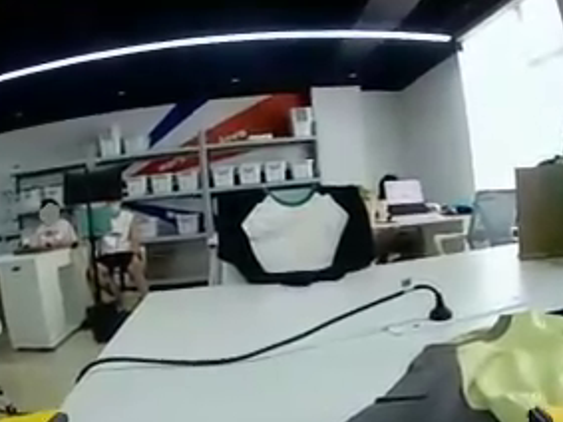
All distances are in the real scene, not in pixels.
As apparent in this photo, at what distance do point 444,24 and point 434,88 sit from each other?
3.381ft

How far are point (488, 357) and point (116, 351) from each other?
0.540 meters

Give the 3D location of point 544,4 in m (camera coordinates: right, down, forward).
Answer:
(2.203, -1.798, 2.734)

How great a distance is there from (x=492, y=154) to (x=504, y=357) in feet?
13.411

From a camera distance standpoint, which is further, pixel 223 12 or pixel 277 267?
pixel 223 12

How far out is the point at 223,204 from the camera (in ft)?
4.138

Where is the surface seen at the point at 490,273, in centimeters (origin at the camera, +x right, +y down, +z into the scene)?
(49.3, 14.5, 89.3)

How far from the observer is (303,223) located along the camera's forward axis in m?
1.283

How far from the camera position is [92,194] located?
11.849 feet

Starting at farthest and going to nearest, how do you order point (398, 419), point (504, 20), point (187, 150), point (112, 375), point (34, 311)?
1. point (187, 150)
2. point (504, 20)
3. point (34, 311)
4. point (112, 375)
5. point (398, 419)

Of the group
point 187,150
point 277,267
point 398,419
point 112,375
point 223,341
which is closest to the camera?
point 398,419

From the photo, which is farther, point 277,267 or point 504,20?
point 504,20

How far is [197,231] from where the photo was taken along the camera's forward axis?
512.7cm

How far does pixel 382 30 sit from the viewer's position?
13.178ft

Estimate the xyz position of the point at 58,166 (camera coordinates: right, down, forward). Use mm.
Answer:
(-3123, -651, 5248)

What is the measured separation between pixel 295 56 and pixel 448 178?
241.2 cm

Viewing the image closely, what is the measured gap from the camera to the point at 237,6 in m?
3.655

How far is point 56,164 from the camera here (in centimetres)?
525.0

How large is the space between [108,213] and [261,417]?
3.754 metres

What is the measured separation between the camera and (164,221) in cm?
513.8

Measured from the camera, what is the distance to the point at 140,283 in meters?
4.203

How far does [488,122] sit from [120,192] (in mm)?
3752

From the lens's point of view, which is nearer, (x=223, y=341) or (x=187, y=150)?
(x=223, y=341)
